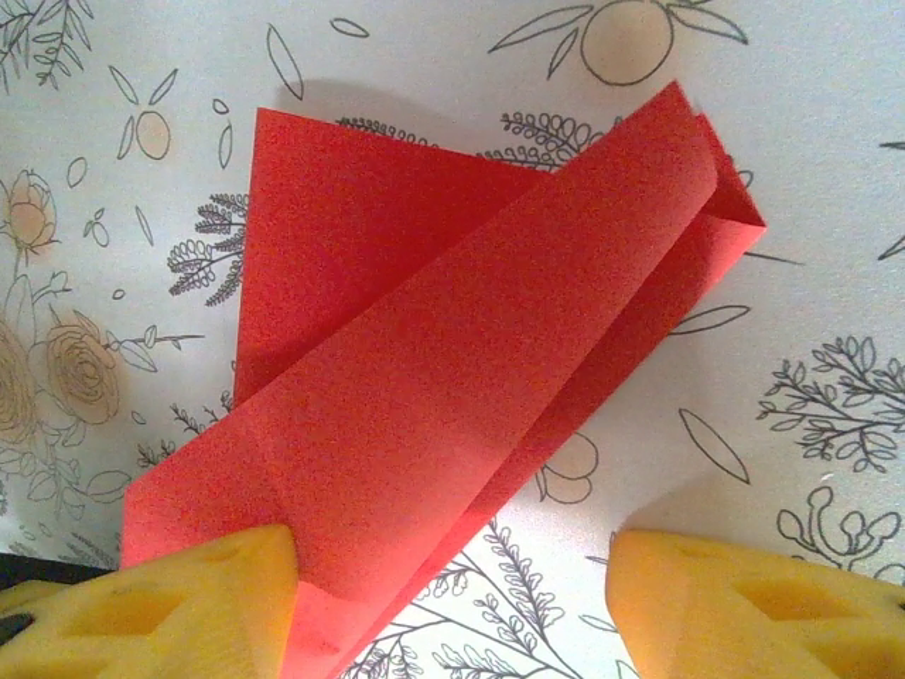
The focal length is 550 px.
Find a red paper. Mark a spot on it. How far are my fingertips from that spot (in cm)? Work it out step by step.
Where the fingertips would meet: at (463, 549), depth: about 9.3 cm
Red paper: at (463, 303), depth: about 7.8 cm
Ahead = object depth - fingertip depth = 7.8 - 9.3 = -1.5 cm
Right of the fingertips: about 0.0 cm
Down from the fingertips: about -4.1 cm
Straight-line distance = sqrt(ahead^2 + right^2 + down^2) = sqrt((-1.5)^2 + 0.0^2 + (-4.1)^2) = 4.4 cm
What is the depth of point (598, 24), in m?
0.07
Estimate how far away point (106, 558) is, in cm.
15.2
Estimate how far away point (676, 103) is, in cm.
6.8
